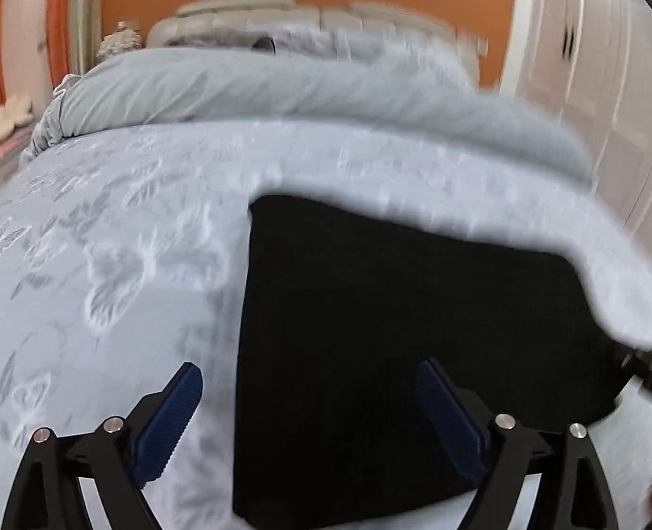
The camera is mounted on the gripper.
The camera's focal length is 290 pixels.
How far does the camera sit from point 404,77? I need it in cm. Number only. Answer: 60.0
What's the length of the vector from point 178,140 to point 122,331? I need it in cm. Number only. Answer: 43.0
Compute the depth difference, point 310,150 minus point 71,293. I need it in cm. Number only. Answer: 25.6
Quick one: depth of point 178,140? I need it in cm. Number only. Answer: 46.9
From the camera, how far is point 224,403? I need it in cm. Number only. Answer: 15.4
For point 461,486 and point 122,331, whose distance to the camera is larger? Answer: point 122,331
Length of the straight line joining point 224,403 and point 310,150? I need it in cm. Number only. Answer: 39.8
